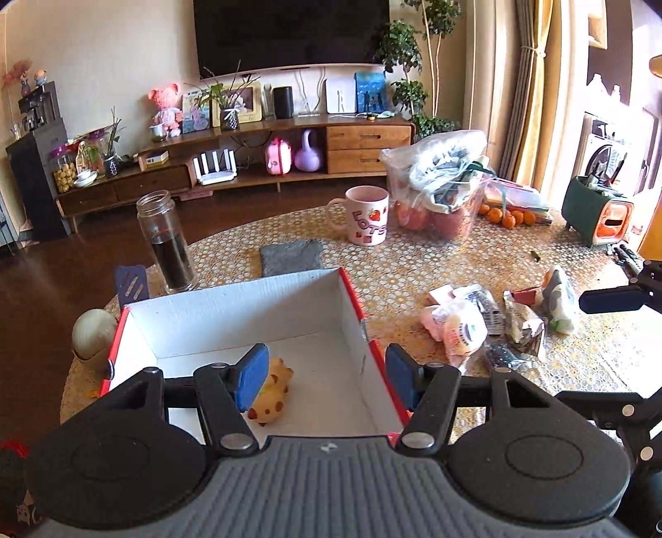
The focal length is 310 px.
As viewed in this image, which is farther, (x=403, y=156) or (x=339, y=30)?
(x=339, y=30)

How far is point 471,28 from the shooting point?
1244mm

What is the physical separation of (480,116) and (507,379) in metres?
1.967

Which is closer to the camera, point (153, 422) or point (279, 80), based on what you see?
point (153, 422)

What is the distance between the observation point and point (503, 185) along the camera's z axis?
27.41 inches

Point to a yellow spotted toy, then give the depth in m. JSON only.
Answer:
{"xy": [271, 391], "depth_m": 0.306}

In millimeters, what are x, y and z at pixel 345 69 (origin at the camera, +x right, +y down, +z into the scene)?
(116, -1321, 1667)

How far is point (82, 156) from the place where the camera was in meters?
1.534

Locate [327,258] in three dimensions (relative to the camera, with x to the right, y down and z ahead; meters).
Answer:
(-0.001, -0.032, 0.563)

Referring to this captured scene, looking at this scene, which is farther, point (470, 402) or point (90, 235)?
point (90, 235)

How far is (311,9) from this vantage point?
1.326 metres

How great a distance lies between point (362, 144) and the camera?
5.444 feet

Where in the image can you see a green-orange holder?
[598, 213]

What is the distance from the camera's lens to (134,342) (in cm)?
32.2

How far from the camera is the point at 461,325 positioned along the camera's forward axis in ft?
1.142

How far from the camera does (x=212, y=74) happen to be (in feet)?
4.985

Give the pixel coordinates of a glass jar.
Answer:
[168, 240]

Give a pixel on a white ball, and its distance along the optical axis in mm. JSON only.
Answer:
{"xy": [93, 331], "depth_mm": 328}

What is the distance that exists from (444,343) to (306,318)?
18.0 cm

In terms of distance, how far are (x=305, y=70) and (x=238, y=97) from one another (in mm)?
452

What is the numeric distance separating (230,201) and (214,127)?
509 millimetres
